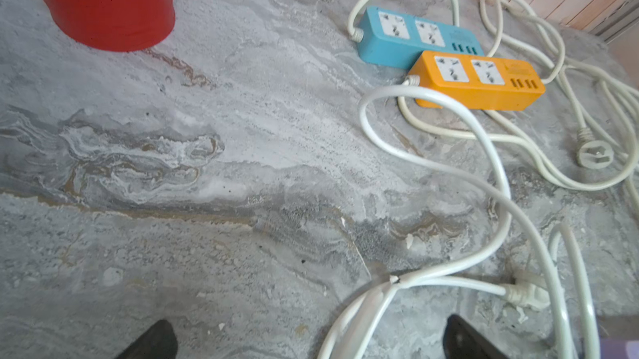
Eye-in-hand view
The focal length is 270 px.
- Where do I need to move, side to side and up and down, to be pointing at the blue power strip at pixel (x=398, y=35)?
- Right by 9.7 cm / up by 8.5 cm.
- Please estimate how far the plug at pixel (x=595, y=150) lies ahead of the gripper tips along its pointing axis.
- 25.4 cm.
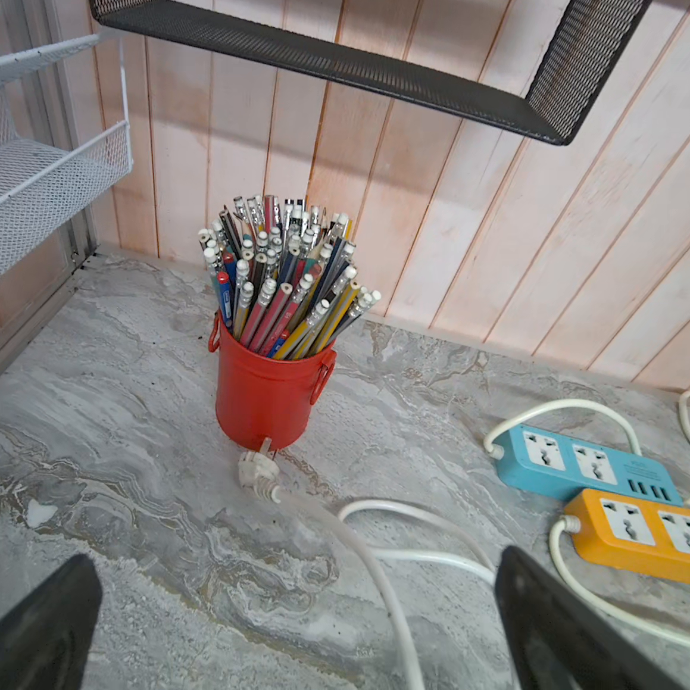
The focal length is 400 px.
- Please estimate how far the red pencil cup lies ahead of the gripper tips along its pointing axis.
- 19.5 cm.
